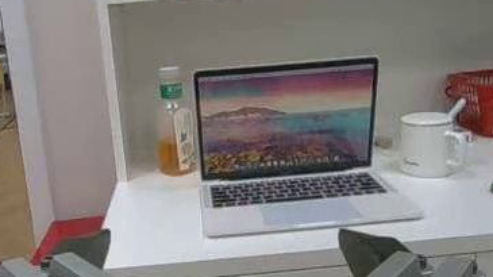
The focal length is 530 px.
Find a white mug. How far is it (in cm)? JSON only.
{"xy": [432, 145], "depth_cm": 87.7}
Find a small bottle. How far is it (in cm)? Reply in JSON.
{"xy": [177, 158], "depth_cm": 99.9}
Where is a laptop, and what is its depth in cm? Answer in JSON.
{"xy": [285, 131], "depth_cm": 89.7}
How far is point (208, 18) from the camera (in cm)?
117.3
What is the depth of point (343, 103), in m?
0.881
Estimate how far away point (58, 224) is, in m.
1.232
